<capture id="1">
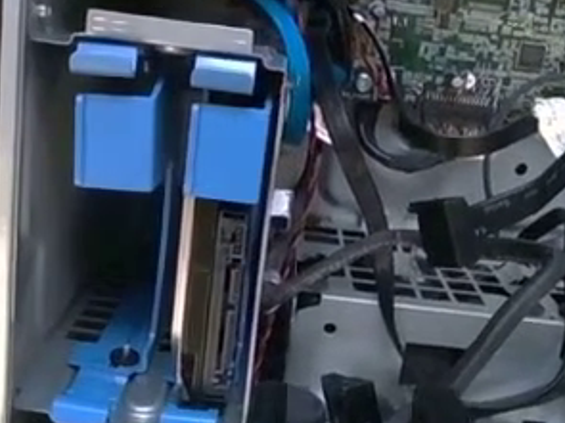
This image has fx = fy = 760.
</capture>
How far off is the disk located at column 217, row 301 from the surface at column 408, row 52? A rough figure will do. 16 cm
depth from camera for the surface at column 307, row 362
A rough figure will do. 28 cm
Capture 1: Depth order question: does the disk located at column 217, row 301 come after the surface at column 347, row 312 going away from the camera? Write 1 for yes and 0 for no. 0
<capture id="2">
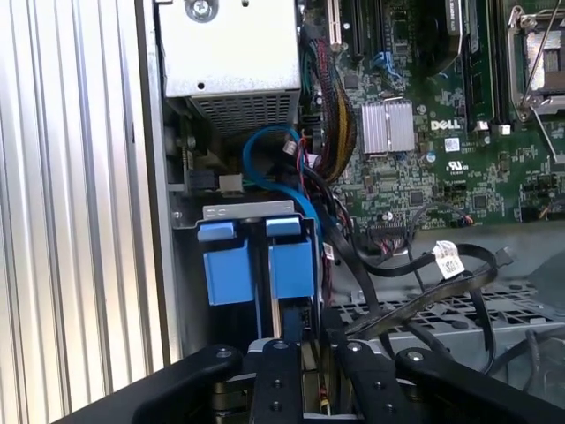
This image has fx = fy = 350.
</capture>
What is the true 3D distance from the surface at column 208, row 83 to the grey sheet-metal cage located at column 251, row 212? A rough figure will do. 6 cm
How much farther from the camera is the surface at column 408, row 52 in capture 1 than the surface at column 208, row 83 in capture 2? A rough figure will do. 17 cm
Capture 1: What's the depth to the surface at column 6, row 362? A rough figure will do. 22 cm
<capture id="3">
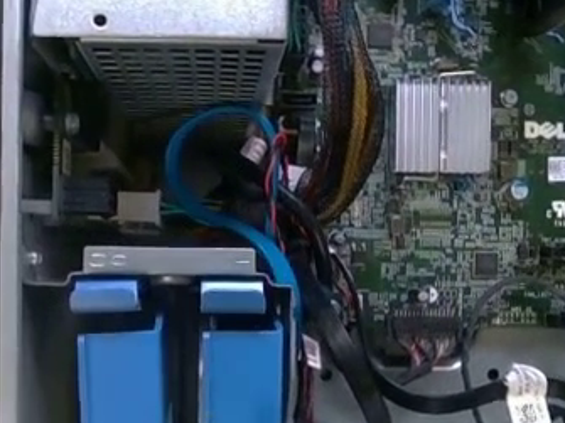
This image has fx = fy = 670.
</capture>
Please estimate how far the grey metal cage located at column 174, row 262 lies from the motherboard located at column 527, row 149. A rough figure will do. 21 cm
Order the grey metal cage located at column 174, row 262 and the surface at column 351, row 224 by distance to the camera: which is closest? the grey metal cage located at column 174, row 262
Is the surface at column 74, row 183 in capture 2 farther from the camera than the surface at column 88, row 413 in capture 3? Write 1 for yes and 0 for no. 1
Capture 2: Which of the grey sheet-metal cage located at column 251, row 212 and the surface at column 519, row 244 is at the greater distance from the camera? the surface at column 519, row 244
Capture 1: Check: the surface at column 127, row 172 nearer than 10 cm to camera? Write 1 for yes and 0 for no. 0
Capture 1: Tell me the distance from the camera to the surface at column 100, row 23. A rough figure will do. 20 cm
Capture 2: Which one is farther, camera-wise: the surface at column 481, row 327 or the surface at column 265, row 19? the surface at column 481, row 327
